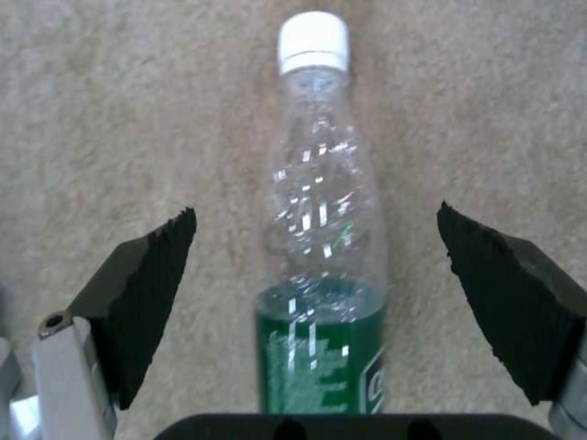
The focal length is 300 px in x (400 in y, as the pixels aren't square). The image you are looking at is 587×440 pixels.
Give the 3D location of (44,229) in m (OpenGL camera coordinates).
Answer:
(-0.172, -0.004, -0.204)

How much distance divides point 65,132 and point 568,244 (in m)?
0.287

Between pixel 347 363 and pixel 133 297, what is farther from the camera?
pixel 347 363

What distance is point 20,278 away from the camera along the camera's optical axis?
213 mm

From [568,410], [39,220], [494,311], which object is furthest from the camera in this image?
[39,220]

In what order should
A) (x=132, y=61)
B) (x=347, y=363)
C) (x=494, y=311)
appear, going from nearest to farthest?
(x=494, y=311) < (x=347, y=363) < (x=132, y=61)

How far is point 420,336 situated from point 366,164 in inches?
3.03

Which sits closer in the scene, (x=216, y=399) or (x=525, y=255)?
(x=525, y=255)

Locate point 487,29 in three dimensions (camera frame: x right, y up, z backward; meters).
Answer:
(0.089, 0.067, -0.137)

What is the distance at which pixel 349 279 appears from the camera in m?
0.127

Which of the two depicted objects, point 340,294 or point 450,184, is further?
point 450,184

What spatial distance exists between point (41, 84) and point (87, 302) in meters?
0.180

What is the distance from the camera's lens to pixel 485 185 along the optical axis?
5.73 inches

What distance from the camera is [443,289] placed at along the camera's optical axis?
0.156 m

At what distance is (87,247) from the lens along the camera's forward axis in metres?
0.198

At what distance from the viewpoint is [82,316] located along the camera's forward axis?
2.72 inches

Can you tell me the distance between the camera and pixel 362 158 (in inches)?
5.78

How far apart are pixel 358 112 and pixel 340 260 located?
0.060 metres

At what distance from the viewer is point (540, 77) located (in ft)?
0.443

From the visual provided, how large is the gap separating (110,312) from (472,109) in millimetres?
158

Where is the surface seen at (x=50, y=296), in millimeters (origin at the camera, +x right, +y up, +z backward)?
(-173, -40, -210)

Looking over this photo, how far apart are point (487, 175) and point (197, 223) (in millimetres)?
158

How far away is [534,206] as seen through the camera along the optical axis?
0.467ft
